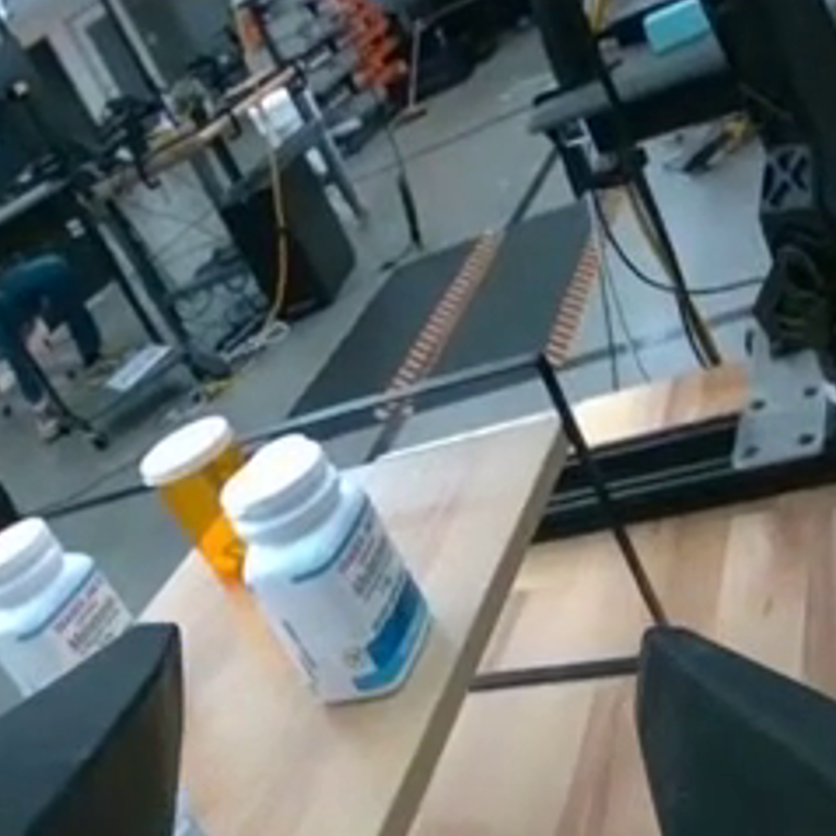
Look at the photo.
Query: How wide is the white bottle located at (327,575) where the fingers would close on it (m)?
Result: ~0.048 meters
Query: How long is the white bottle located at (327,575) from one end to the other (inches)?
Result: ~3.6 inches
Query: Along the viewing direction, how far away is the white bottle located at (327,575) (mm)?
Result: ~368 millimeters
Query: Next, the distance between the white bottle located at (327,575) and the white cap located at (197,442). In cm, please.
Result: ~15.8 centimeters
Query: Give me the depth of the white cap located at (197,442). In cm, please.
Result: ~50.8 centimeters
